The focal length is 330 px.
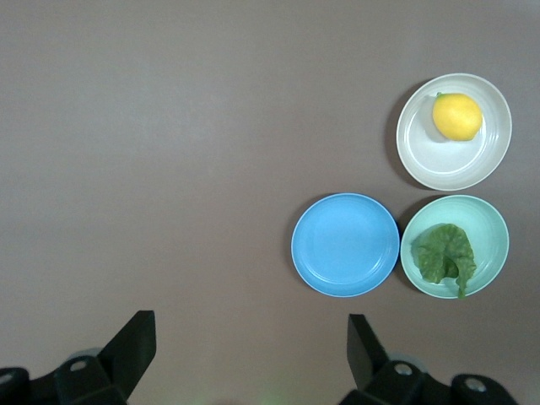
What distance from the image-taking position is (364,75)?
0.566 meters

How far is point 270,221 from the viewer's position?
24.19 inches

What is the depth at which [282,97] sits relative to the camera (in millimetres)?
575

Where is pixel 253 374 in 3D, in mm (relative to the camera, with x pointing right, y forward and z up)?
(-39, 672, -347)

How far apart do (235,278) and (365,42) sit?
0.486m

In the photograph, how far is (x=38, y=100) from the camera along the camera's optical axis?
58.1 centimetres

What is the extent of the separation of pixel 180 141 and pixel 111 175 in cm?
14.5

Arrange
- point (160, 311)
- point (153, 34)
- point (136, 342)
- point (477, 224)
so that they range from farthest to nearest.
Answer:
point (160, 311) > point (477, 224) > point (153, 34) > point (136, 342)

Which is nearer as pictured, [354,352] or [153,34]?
[354,352]

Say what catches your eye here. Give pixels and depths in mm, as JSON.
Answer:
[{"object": "lemon", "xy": [456, 115], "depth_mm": 515}, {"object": "beige plate", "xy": [423, 160], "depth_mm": 579}, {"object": "lettuce", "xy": [445, 254], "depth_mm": 608}, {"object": "mint plate", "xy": [490, 227], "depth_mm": 595}]

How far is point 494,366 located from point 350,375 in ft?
0.957

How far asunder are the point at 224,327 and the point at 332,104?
0.477m

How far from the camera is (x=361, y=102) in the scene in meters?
0.574

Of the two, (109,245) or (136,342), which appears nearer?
(136,342)

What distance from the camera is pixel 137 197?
61.0cm

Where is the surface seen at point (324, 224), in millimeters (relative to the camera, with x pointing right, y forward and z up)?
(96, 607, -33)

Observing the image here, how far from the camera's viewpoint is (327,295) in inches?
25.15

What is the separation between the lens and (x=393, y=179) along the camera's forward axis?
1.957 ft
